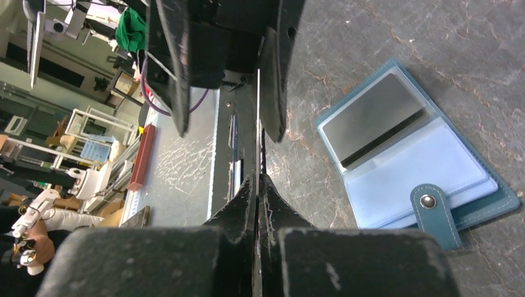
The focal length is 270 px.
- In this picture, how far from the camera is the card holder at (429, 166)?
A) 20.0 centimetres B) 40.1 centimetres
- A
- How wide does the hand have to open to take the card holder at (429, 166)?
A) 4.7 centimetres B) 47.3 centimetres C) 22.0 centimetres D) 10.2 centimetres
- D
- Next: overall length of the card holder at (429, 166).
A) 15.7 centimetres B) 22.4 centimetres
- A
